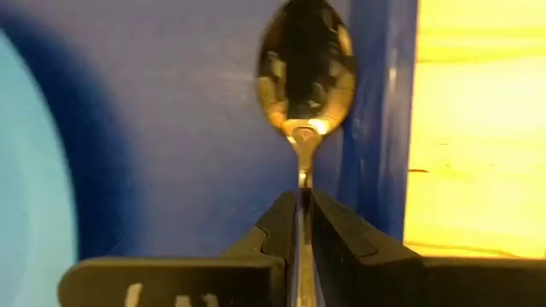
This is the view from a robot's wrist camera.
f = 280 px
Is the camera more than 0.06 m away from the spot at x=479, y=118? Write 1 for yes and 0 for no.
1

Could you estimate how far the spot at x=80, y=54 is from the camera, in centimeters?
Roughly 13.7 cm.

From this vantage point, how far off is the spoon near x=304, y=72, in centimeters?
Its depth is about 10.6 cm.

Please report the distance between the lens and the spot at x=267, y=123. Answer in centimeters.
Roughly 12.4 cm.

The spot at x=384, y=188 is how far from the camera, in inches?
Roughly 4.1 in.

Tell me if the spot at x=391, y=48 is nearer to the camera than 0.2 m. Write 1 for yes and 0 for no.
1

